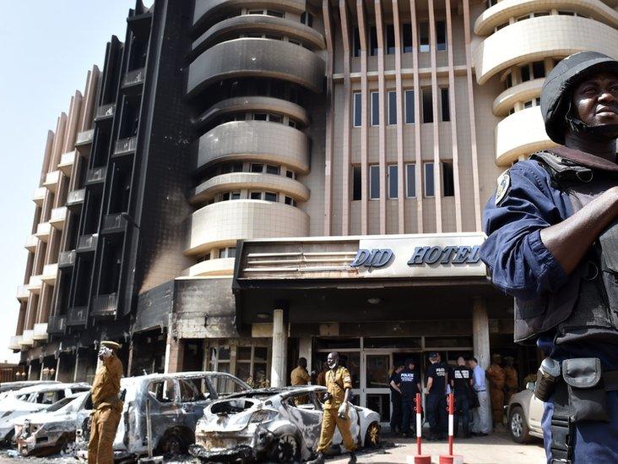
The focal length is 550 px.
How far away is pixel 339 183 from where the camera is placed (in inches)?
940

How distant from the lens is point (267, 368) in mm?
20832

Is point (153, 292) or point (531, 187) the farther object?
point (153, 292)

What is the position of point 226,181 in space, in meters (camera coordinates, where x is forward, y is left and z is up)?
(23.20, 3.43, 2.11)

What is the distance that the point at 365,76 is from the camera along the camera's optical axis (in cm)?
2469

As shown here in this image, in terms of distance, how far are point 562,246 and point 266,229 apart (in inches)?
830

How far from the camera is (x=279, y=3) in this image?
25564 millimetres

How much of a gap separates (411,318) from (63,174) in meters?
28.2

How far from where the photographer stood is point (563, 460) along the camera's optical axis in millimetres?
1609

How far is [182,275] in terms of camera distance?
2400cm

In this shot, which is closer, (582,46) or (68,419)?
(68,419)

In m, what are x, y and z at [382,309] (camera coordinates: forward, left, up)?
(17.54, -2.35, -2.47)

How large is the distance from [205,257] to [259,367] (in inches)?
229

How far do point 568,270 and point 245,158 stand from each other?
885 inches

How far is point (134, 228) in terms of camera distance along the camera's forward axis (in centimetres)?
2412

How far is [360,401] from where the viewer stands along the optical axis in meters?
18.8

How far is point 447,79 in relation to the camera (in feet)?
79.8

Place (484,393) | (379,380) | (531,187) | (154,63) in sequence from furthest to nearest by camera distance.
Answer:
1. (154,63)
2. (379,380)
3. (484,393)
4. (531,187)

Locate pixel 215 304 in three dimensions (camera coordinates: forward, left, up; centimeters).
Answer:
(1917, 321, -250)

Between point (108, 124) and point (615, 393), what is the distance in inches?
1326

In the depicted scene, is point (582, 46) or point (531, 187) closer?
point (531, 187)

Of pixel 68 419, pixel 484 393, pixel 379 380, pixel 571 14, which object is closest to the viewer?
pixel 68 419

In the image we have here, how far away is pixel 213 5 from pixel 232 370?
55.1ft
